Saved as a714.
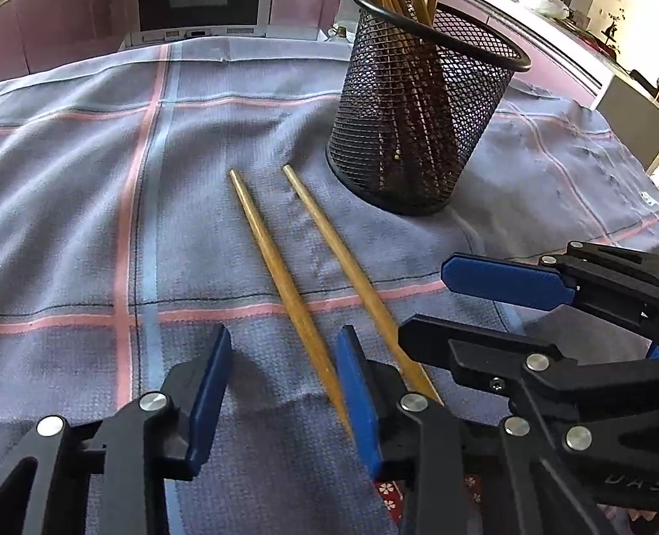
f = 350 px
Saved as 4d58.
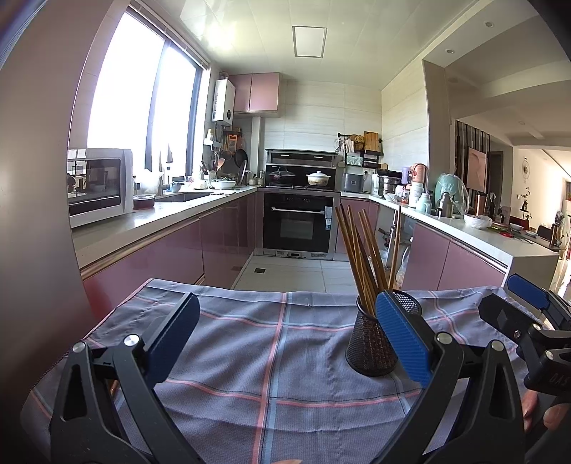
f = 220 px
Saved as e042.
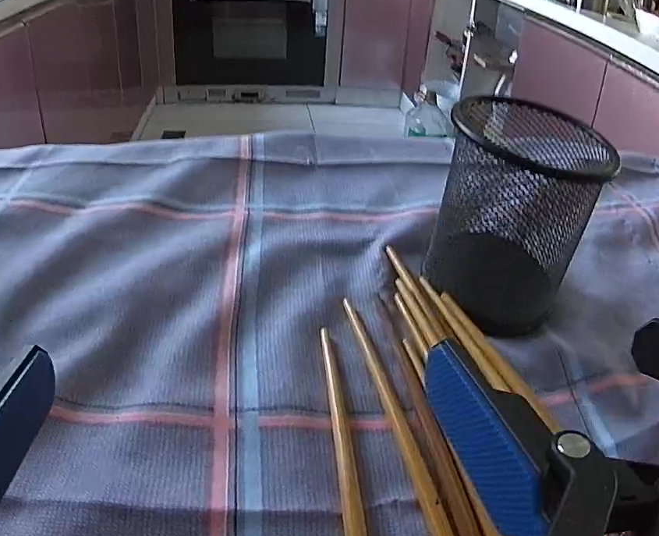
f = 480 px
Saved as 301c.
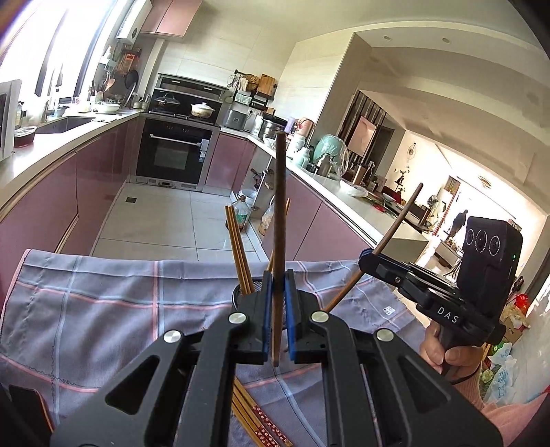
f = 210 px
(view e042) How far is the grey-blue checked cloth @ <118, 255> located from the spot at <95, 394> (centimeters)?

9.4 cm

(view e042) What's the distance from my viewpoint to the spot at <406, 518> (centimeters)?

16.3 cm

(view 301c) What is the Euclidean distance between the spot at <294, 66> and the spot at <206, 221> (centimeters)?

217.7 cm

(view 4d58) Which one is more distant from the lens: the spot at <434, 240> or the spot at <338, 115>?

The spot at <338, 115>

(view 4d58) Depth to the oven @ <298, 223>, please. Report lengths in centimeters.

246.6 cm

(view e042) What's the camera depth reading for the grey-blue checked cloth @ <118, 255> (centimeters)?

24.9 cm

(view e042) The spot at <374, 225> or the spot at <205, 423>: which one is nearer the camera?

The spot at <205, 423>

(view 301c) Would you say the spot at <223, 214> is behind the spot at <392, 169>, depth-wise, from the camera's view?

No

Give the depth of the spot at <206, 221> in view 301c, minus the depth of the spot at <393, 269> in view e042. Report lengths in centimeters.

164.5 cm

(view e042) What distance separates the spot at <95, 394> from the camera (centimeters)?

18.1 cm

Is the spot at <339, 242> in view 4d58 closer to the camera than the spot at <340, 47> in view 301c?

No

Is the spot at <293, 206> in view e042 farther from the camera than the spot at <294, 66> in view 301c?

No

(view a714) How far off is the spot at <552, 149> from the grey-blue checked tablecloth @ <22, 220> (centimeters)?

41.6 cm

